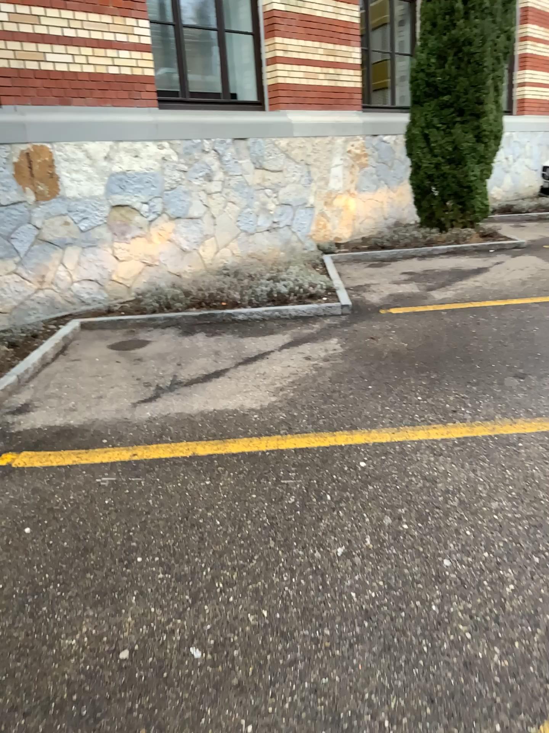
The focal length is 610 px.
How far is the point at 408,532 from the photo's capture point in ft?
7.22

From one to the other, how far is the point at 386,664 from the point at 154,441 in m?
1.74

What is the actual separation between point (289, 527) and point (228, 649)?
2.03 ft

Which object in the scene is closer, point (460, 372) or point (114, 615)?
point (114, 615)

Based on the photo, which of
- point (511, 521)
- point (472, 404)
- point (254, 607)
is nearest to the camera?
point (254, 607)

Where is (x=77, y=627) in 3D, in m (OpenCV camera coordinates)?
(-0.61, 0.83, 1.88)

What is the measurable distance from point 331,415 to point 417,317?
189 cm

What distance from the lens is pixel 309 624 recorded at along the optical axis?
5.97 ft

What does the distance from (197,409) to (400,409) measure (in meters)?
1.12

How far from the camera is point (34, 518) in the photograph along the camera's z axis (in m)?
2.45

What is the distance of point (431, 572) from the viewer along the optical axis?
1990mm

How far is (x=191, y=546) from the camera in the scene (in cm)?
223

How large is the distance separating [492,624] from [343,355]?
2.48 m

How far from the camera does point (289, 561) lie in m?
2.11

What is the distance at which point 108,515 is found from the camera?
2.45 meters

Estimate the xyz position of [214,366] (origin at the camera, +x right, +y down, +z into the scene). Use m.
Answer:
(-0.39, 0.05, 4.07)

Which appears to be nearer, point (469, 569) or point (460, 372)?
point (469, 569)

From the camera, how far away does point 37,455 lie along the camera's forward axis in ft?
9.66

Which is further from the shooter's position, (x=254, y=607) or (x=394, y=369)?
(x=394, y=369)

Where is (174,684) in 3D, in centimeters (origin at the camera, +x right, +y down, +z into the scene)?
(-27, 88, 165)

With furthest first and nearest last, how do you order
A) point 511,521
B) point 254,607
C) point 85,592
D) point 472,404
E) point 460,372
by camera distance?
point 460,372, point 472,404, point 511,521, point 85,592, point 254,607

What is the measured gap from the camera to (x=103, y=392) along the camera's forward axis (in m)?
3.76

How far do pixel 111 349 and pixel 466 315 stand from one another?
2.75 meters
